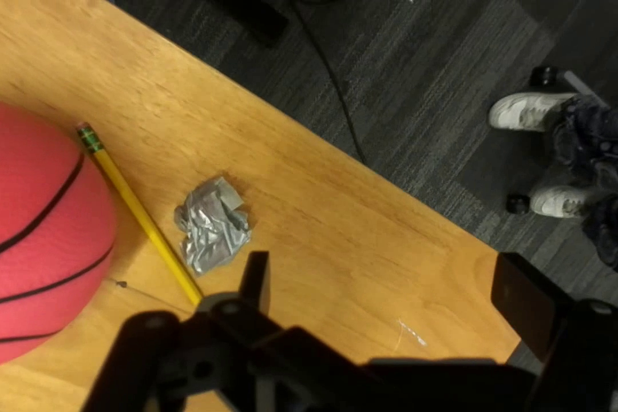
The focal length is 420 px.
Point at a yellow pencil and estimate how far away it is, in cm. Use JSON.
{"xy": [142, 214], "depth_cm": 25.2}
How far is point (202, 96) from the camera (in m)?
0.25
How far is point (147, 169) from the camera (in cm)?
25.2
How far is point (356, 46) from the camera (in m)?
1.13
